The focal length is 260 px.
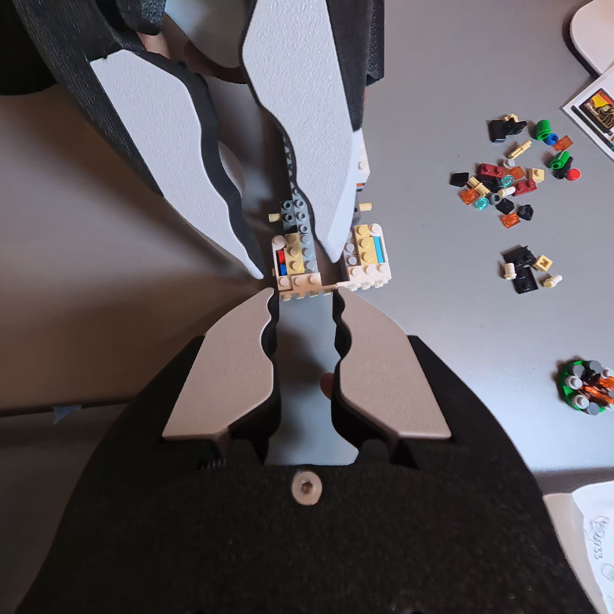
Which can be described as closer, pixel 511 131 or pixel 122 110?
pixel 122 110

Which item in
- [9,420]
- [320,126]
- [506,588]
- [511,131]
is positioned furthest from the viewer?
[511,131]

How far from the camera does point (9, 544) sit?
0.121 m

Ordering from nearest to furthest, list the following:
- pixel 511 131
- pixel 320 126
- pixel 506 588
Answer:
pixel 506 588
pixel 320 126
pixel 511 131

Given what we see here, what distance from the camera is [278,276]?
0.145 metres

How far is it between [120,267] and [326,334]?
0.437 feet

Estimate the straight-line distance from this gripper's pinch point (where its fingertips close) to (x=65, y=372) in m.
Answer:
0.145

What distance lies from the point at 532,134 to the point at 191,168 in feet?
0.785

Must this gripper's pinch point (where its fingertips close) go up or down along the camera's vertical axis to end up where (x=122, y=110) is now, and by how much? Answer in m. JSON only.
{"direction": "up", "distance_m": 0.057}

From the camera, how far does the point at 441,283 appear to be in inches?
6.61

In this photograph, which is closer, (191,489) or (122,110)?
(191,489)

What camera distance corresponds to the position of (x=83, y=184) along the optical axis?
163 mm

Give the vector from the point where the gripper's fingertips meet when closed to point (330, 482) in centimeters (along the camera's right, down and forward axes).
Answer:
(0.5, 4.3, -9.4)

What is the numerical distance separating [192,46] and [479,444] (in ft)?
0.536

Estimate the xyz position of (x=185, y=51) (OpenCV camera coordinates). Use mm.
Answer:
(-47, -99, 100)

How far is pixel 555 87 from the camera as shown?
195 millimetres

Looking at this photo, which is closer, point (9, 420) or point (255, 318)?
point (255, 318)

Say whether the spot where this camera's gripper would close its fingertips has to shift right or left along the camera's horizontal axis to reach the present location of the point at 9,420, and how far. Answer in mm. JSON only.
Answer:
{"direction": "left", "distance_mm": 154}

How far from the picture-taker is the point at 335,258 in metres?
0.124

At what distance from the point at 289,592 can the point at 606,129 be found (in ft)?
1.050

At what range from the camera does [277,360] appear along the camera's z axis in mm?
155

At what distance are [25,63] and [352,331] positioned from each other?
0.256 meters

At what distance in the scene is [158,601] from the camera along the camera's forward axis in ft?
0.122

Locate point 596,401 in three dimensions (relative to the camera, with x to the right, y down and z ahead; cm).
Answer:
(17.4, 5.7, 15.5)

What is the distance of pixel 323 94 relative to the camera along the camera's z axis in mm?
80

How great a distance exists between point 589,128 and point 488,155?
8.2 centimetres

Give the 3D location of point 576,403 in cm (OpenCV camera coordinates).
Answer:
(16.2, 5.8, 15.5)
